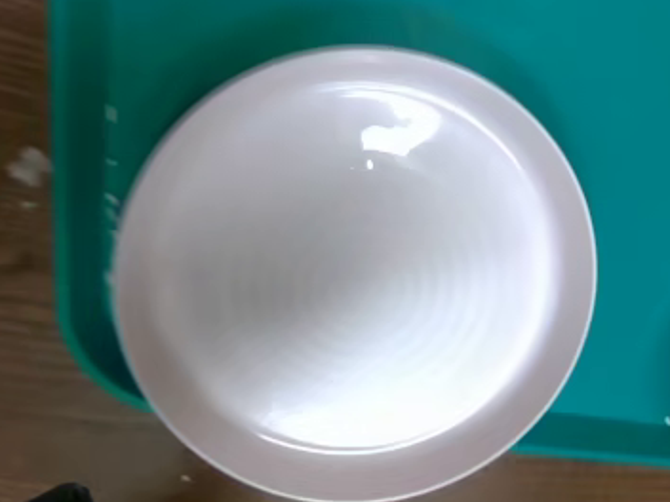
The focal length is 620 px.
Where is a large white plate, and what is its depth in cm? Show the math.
Position in the image: (354, 269)
Edge pixels: (113, 276), (594, 276)
Size in pixels = 594 − 113 = 481 px
True size ≈ 18.7 cm
Distance = focal length × true size ÷ size in pixels = 620 × 18.7 ÷ 481 = 24.1 cm
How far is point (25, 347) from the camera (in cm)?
26.7
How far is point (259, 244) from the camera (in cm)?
24.7
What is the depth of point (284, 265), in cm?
25.2
